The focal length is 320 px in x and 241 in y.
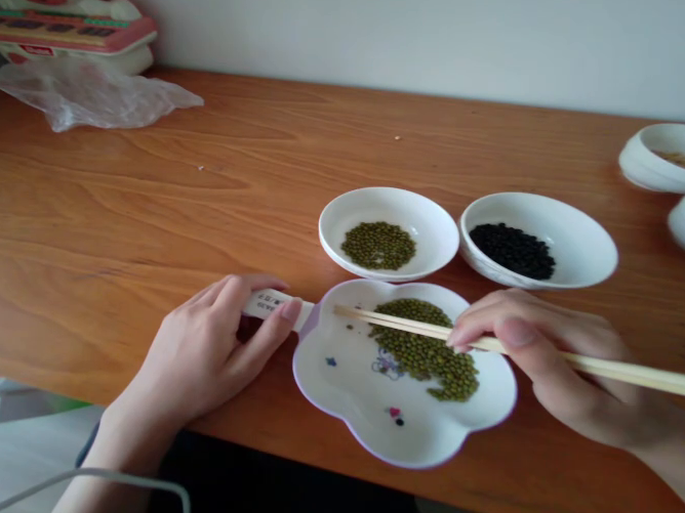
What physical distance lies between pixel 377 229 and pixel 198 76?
49.2 centimetres

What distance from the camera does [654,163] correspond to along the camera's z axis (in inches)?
14.53

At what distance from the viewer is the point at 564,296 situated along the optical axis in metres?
0.33

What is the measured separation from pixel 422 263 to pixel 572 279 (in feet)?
0.39

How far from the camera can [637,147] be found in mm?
374

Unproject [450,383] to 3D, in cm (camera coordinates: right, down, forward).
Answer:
(7.6, 12.0, 27.1)

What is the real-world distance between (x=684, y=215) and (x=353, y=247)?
316 mm

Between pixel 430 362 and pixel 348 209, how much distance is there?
177mm

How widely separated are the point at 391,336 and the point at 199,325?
0.495 ft

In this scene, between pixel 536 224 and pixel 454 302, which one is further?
pixel 536 224

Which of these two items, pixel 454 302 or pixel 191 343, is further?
pixel 454 302

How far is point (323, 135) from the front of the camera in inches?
16.00

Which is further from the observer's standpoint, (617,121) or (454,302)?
(617,121)

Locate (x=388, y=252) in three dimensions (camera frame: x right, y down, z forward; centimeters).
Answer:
(4.2, -0.8, 32.0)

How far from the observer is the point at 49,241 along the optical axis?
291 millimetres

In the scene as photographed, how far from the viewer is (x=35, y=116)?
385 mm

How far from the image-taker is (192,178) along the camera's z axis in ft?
1.14

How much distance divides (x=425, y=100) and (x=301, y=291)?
0.44m

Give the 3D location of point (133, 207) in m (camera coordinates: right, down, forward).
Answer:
(-0.234, -0.071, 0.321)

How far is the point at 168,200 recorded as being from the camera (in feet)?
1.09

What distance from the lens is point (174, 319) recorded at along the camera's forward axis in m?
0.23

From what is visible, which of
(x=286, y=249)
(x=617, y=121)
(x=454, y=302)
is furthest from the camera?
(x=617, y=121)

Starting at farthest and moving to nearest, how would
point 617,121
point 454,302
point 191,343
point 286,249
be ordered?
point 617,121
point 286,249
point 454,302
point 191,343
